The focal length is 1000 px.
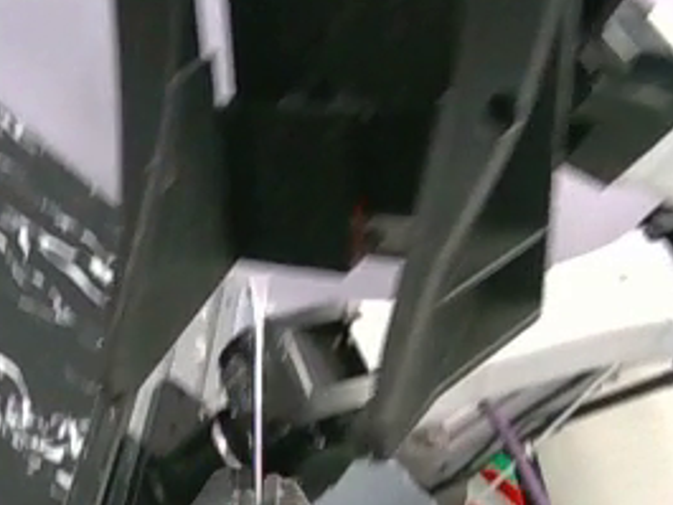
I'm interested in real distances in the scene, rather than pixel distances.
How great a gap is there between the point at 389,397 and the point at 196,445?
0.357 meters

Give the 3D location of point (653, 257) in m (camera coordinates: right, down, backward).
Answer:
(0.174, 0.004, -0.565)

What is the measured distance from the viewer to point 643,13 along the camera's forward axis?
15.42 inches

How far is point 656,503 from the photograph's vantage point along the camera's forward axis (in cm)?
301.7

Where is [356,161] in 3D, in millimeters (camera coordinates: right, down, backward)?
(5, -24, -278)

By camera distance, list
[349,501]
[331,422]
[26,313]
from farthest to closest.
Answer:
[349,501] → [26,313] → [331,422]

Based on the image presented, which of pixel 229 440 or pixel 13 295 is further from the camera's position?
pixel 13 295

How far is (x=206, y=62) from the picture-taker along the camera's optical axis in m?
0.268

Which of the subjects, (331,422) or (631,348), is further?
(631,348)

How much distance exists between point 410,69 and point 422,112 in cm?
1.2

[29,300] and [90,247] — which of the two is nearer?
[29,300]

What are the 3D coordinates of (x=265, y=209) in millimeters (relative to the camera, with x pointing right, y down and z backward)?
(-21, -12, -290)

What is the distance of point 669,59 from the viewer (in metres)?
0.381

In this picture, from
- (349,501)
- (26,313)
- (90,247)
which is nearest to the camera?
(26,313)

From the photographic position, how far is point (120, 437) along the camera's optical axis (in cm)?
56.6

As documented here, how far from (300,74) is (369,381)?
26.0cm

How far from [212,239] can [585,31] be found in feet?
0.502

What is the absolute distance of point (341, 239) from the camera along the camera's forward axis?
28.5 cm

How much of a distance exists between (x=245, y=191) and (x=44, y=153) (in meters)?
0.481

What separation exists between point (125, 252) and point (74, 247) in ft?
1.459

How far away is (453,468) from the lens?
34.58 inches

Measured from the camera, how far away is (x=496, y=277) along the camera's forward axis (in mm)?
256

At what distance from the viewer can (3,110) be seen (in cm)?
72.3
